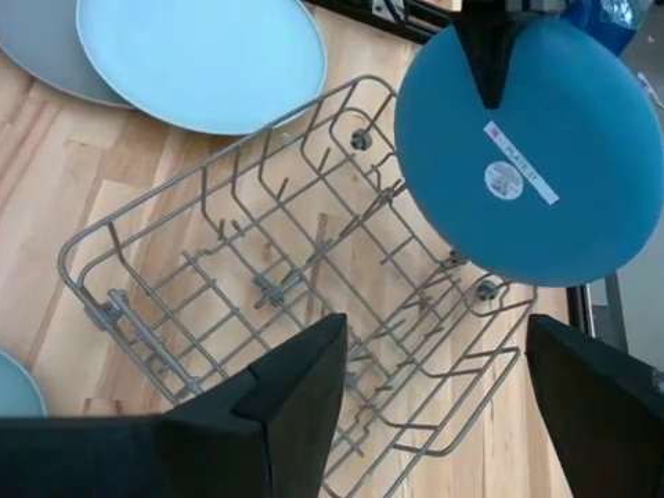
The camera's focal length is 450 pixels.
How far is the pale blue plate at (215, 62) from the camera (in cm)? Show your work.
True span ≈ 25.1 cm
Edges: (94, 67), (325, 67)
Apparent span = 325 - 94 = 231 px
Distance from the camera = focal length · true span / apparent span = 450 · 25.1 / 231 = 48.9 cm
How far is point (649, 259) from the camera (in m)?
1.918
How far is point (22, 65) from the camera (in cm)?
44.4
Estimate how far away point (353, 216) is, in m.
0.532
